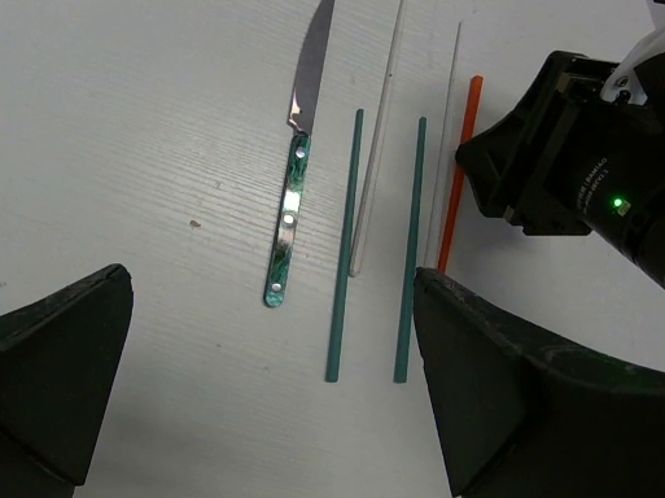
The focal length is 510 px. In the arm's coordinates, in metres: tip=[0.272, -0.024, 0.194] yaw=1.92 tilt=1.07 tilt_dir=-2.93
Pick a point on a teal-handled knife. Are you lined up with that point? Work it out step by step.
Teal-handled knife: pixel (314, 51)
Spot straight below the gripper: (212, 293)
Gap right in the image ~ 0.066 m
Gap up in the image ~ 0.171 m
Image right, in the arm's axes = (cos(yaw), sin(yaw)) = (cos(1.92), sin(1.92)) = (-0.342, 0.940)
Image up, in the arm's axes = (-sin(yaw), cos(yaw)) = (-0.940, -0.342)
Move = gap right * image right + gap up * image up = 0.066 * (-0.342, 0.940) + 0.171 * (-0.940, -0.342) = (-0.183, 0.004) m
Target = tip + move = (0.272, -0.024) + (-0.183, 0.004) = (0.089, -0.020) m
Distance to move = sqrt((-0.183)**2 + 0.004**2) = 0.183 m
Lined up (within 0.02 m)? 0.183 >= 0.02, so no
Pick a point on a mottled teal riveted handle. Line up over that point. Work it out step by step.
Mottled teal riveted handle: pixel (300, 148)
Spot straight below the gripper: (212, 293)
Gap right in the image ~ 0.055 m
Gap up in the image ~ 0.097 m
Image right, in the arm's axes = (cos(yaw), sin(yaw)) = (cos(1.92), sin(1.92)) = (-0.342, 0.940)
Image up, in the arm's axes = (-sin(yaw), cos(yaw)) = (-0.940, -0.342)
Move = gap right * image right + gap up * image up = 0.055 * (-0.342, 0.940) + 0.097 * (-0.940, -0.342) = (-0.110, 0.019) m
Target = tip + move = (0.272, -0.024) + (-0.110, 0.019) = (0.162, -0.005) m
Distance to move = sqrt((-0.110)**2 + 0.019**2) = 0.112 m
Already lined up (within 0.02 m)? 0.112 >= 0.02, so no
